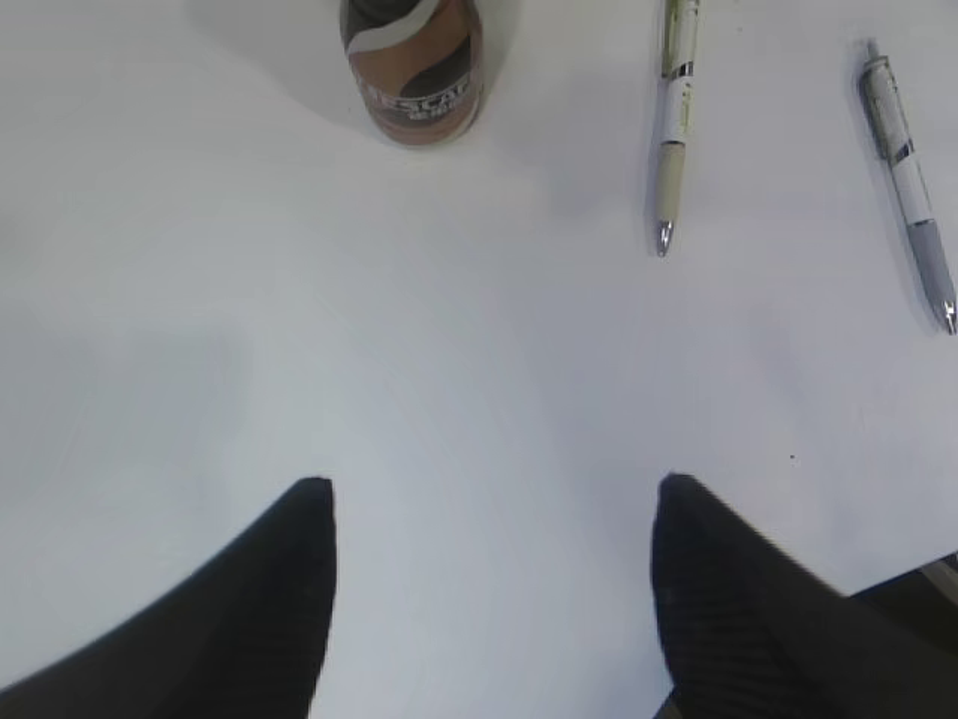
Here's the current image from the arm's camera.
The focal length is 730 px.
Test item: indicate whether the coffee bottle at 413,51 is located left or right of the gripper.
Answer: From what I can see, left.
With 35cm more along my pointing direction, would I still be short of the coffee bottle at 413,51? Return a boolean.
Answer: false
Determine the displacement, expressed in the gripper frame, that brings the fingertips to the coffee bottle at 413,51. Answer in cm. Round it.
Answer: It's 3cm to the left, 7cm up and 19cm forward in the gripper's frame.
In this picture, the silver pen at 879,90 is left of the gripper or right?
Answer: Right, judging by the image.
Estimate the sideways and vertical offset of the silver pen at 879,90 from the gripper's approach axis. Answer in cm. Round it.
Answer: Aligning the claw with the silver pen at 879,90 in the gripper frame takes 19cm to the right and 5cm up.
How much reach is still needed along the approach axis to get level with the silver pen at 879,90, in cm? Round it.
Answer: Roughly 29cm ahead of the tips.
